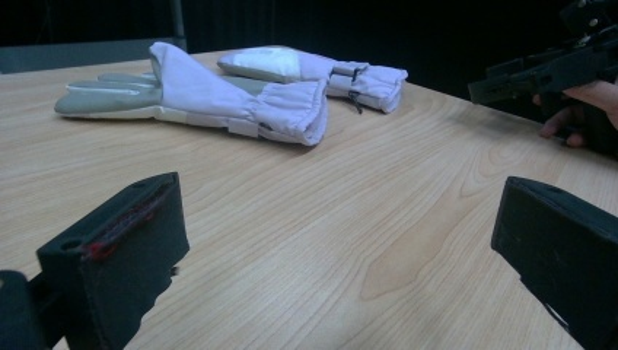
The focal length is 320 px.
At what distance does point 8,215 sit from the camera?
180 millimetres

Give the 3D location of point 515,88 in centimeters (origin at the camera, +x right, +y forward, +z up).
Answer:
(20.1, 30.6, 8.5)

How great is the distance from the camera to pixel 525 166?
289 mm

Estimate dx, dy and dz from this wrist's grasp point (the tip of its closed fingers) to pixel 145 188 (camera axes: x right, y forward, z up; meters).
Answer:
(-0.050, -0.036, 0.004)

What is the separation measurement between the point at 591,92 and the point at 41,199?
443 millimetres

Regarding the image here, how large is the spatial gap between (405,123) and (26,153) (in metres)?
0.34

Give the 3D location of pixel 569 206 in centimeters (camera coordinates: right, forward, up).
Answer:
(5.8, 7.0, -0.7)

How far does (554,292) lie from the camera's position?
7.2 cm

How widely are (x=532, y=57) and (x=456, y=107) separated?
93mm

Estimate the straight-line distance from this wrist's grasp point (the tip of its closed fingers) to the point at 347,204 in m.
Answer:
0.11

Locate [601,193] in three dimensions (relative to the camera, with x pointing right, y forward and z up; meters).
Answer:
(0.242, 0.261, -0.015)

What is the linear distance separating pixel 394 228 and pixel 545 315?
87 mm

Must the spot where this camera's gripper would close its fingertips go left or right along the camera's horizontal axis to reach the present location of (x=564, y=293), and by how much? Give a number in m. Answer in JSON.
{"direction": "right", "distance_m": 0.047}

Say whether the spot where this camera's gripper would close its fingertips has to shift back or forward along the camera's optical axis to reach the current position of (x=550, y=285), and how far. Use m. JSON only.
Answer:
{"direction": "back", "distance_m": 0.040}

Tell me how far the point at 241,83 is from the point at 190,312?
29.7 centimetres

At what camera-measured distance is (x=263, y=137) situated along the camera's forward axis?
0.960 feet

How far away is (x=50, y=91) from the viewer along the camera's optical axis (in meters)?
0.34

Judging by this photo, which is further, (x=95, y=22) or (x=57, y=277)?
(x=95, y=22)

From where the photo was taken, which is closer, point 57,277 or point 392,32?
point 57,277

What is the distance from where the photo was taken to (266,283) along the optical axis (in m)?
0.16

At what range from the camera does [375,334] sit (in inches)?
5.51

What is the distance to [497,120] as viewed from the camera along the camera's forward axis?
0.38 meters

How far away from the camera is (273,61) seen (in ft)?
1.30

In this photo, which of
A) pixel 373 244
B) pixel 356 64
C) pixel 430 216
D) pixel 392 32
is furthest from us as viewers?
pixel 392 32

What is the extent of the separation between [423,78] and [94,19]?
1.33 m

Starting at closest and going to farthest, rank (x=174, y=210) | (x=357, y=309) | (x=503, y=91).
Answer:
(x=174, y=210) < (x=357, y=309) < (x=503, y=91)

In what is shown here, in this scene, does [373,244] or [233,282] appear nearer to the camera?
[233,282]
